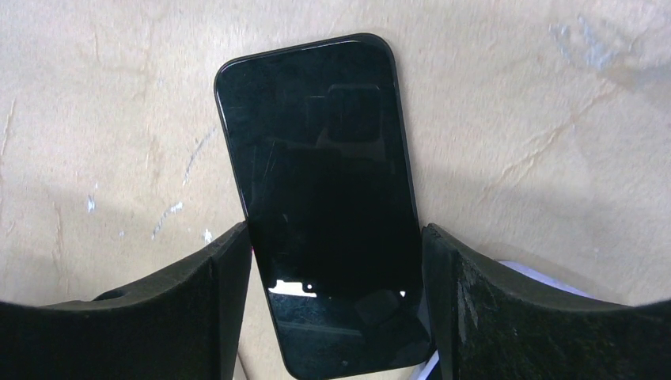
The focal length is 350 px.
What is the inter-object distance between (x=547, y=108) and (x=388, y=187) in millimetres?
67

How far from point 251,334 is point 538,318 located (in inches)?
6.31

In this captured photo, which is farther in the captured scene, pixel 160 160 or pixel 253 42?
pixel 160 160

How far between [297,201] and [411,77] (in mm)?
69

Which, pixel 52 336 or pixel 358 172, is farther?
pixel 358 172

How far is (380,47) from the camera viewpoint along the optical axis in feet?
0.431

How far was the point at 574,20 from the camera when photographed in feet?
0.390

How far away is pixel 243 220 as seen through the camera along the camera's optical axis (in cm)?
15.6

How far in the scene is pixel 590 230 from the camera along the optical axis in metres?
0.137

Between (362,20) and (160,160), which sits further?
(160,160)

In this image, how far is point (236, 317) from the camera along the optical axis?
12.1 centimetres

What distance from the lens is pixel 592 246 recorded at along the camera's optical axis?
0.139 metres

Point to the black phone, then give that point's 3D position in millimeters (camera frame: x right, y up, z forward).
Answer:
(324, 182), at (-7, 6, 146)

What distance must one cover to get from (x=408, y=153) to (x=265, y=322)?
0.116m

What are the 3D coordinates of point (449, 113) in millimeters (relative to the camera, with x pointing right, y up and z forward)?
(42, 32, 136)

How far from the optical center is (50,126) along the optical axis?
0.576 feet

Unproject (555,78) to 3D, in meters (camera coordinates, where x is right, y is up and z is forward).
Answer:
(0.078, 0.043, 0.125)

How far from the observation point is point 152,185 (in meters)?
0.173
